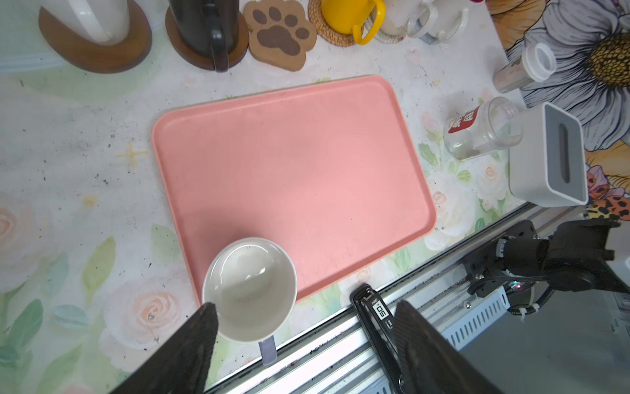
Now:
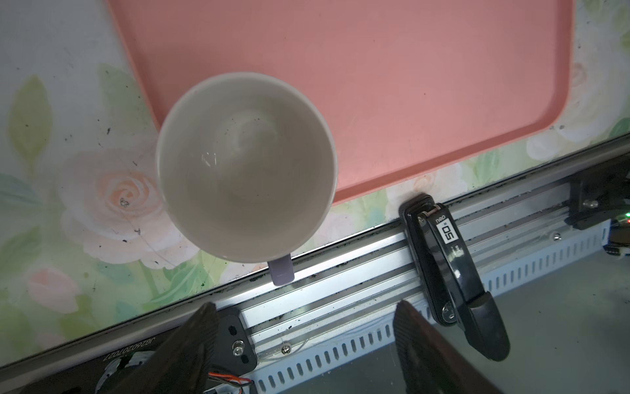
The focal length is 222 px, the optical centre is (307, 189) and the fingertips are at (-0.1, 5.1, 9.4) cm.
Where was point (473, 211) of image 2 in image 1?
[405, 292]
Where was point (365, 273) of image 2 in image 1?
[333, 356]
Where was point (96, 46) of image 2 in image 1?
[152, 214]
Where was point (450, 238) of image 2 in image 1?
[383, 315]
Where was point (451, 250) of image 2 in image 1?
[386, 325]
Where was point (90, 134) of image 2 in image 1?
[136, 269]
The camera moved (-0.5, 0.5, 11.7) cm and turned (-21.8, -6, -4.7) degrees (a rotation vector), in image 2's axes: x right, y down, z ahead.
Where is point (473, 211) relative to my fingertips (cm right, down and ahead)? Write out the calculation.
Same point in image 1: (405, 292)
Lens distortion: small
With the camera's turn undone = (405, 292) rotated by (21.8, 6, 4.7) degrees = (417, 211)
Parallax in x = 417 - 473 = -56 px
Pixels from centre = 417 - 307 = 110 px
Depth = (focal length * move right - pixels from centre * move ahead) / parallax = (222 * (-0.5) - 110 * 11.7) / (-56) = (-111 - 1287) / (-56) = -1398 / (-56) = 25.0 cm
Right of the camera ~ 18.8 cm
Down from the camera ~ 2.3 cm
Offset = (right, down, depth) - fingertips = (18.8, 2.3, 25.0) - (-0.1, 5.1, 9.4) = (18.9, -2.8, 15.6) cm
Would closing now pinch that exact spot? no
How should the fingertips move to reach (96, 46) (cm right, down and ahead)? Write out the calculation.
Same point in image 1: (152, 214)
Lens distortion: small
With the camera's turn undone = (152, 214) rotated by (21.8, 6, 4.7) degrees = (181, 117)
Parallax in x = 181 - 96 = 85 px
Pixels from centre = 181 - 307 = -126 px
Depth = (focal length * move right - pixels from centre * move ahead) / parallax = (222 * (-0.5) - (-126) * 11.7) / 85 = (-111 - (-1474.2)) / 85 = 1363.2 / 85 = 16.0 cm
Right of the camera ~ -15.3 cm
Down from the camera ~ -9.7 cm
Offset = (right, down, depth) - fingertips = (-15.3, -9.7, 16.0) - (-0.1, 5.1, 9.4) = (-15.2, -14.8, 6.6) cm
Would closing now pinch that exact spot? no
